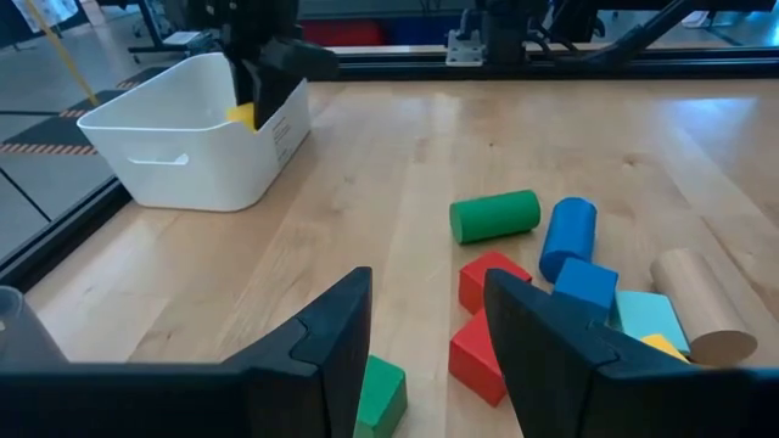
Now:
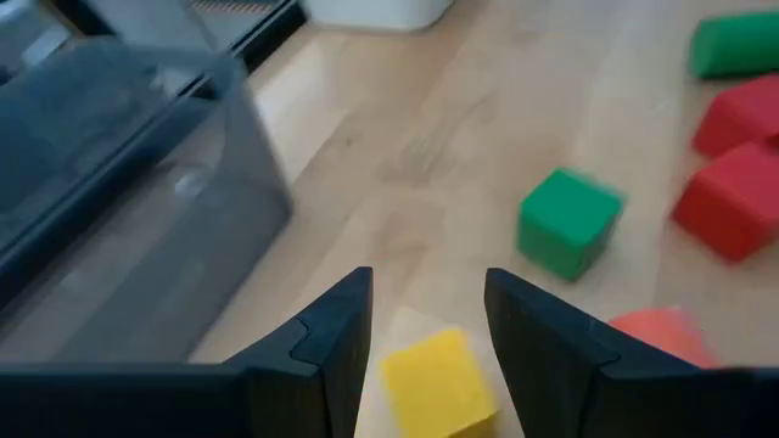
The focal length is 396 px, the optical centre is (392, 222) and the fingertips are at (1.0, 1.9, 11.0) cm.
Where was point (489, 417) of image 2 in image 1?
out of view
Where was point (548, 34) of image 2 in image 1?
[354, 210]
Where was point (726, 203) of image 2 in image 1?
[475, 362]
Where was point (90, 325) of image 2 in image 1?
out of view
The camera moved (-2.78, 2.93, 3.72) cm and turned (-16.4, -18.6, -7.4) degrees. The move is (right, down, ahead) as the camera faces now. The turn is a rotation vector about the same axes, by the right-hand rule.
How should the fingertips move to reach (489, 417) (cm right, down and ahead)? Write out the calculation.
Same point in image 1: out of view, so can't triangulate
Depth: about 11.5 cm
Right of the camera = (x - centre x) * depth / focal length = (489 - 392) * 11.5 / 396 = 2.8 cm
Down from the camera = (y - centre y) * depth / focal length = (417 - 222) * 11.5 / 396 = 5.7 cm
From the fingertips = (right, down, depth) - fingertips = (2.8, 5.7, 11.5) - (1.0, 1.9, 11.0) = (1.8, 3.8, 0.5) cm
Would closing now pinch that exact spot? no
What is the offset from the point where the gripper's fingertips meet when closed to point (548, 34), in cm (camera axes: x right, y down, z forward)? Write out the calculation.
Same point in image 1: (354, 210)
Lens distortion: small
Without the rotation = (354, 210) rotated by (16.4, 18.6, 7.4) degrees = (496, 93)
Disparity in y = 93 - 34 = 59 px
Pixels from centre = 93 - 222 = -129 px
Depth = (focal length * move down - pixels from centre * move ahead) / disparity = (396 * 2.93 - (-129) * 3.72) / 59 = (1160.28 - (-479.88)) / 59 = 1640.16 / 59 = 27.8 cm
Right of the camera: about 11.0 cm
Down from the camera: about -13.4 cm
From the fingertips = (right, down, depth) - fingertips = (11.0, -13.4, 27.8) - (1.0, 1.9, 11.0) = (10.0, -15.3, 16.8) cm
Would closing now pinch that exact spot? no
